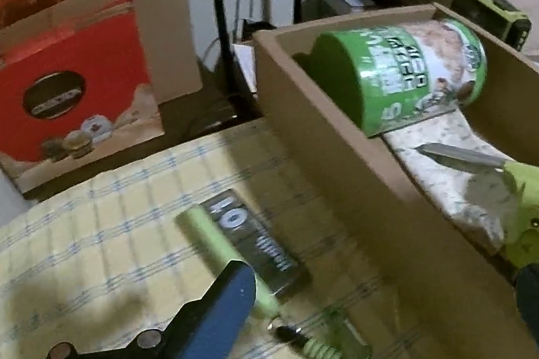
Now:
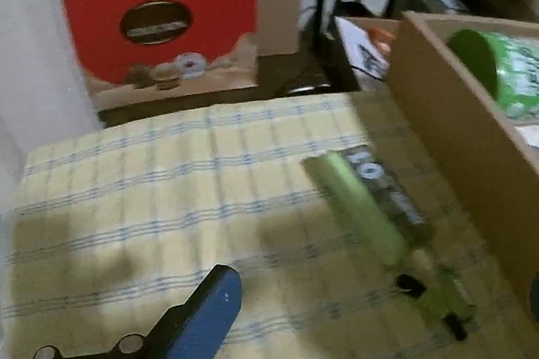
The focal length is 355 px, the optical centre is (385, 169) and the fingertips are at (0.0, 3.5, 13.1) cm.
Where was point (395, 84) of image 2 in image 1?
[267, 110]
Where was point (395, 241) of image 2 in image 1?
[264, 293]
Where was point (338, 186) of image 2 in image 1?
[205, 241]
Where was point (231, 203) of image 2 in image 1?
[116, 275]
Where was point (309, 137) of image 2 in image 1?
[182, 190]
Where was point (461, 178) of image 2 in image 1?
[341, 202]
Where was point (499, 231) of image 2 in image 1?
[388, 254]
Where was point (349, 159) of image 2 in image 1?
[212, 210]
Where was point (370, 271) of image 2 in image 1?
[250, 326]
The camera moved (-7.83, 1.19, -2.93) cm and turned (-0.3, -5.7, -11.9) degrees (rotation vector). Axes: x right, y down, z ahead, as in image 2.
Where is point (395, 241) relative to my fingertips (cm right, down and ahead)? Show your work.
Same point in image 1: (264, 293)
Lens distortion: too large to triangulate
Depth by eye ≈ 24.3 cm
Right of the camera = (x − centre x) × depth / focal length = (395 − 385) × 24.3 / 355 = 0.7 cm
Down from the camera = (y − centre y) × depth / focal length = (241 − 169) × 24.3 / 355 = 4.9 cm
Offset = (right, down, depth) − fingertips = (0.7, 4.9, 24.3) − (0.0, 3.5, 13.1) = (0.7, 1.4, 11.2) cm
Is that point where the fingertips would close? no
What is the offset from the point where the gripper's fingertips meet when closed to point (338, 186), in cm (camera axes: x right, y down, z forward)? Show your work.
Same point in image 1: (205, 241)
Lens distortion: too large to triangulate
Depth by eye ≈ 26.7 cm
Right of the camera = (x − centre x) × depth / focal length = (338 − 385) × 26.7 / 355 = -3.5 cm
Down from the camera = (y − centre y) × depth / focal length = (186 − 169) × 26.7 / 355 = 1.3 cm
Offset = (right, down, depth) − fingertips = (-3.5, 1.3, 26.7) − (0.0, 3.5, 13.1) = (-3.5, -2.2, 13.6) cm
Is that point where the fingertips would close? no
